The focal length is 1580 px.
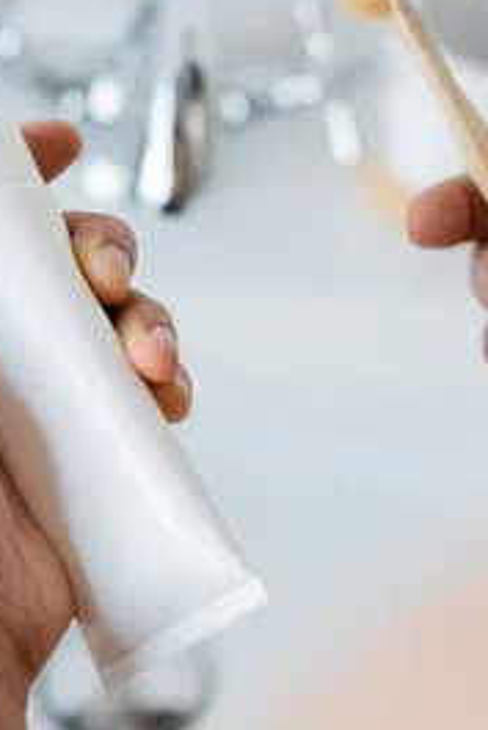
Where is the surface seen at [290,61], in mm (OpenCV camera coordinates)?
(23, -144, 744)

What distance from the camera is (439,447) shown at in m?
0.74

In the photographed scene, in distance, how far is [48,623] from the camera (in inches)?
18.2

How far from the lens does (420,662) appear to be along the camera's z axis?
0.93 ft

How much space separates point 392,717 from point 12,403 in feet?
0.61

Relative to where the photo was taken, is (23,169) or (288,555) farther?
(288,555)

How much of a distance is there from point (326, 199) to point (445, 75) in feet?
0.52

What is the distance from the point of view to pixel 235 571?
0.43 meters

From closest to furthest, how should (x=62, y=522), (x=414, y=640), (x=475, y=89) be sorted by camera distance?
(x=414, y=640)
(x=62, y=522)
(x=475, y=89)

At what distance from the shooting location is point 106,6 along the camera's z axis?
0.72 m

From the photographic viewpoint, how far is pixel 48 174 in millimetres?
523

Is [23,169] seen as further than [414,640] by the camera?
Yes

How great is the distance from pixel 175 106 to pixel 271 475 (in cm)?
19

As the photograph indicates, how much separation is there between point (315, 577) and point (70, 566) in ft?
1.01

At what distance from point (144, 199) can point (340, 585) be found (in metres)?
0.20

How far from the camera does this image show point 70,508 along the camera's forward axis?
0.44m

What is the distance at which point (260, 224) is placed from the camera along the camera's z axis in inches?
27.5

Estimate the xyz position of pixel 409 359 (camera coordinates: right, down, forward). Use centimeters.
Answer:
(7, 0, 70)

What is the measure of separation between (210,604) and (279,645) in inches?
12.2

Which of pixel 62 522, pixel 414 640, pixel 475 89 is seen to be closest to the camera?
pixel 414 640

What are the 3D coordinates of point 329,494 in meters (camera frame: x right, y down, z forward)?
(0.04, 0.06, 0.75)

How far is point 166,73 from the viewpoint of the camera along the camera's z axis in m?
0.65

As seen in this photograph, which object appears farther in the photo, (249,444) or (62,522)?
(249,444)
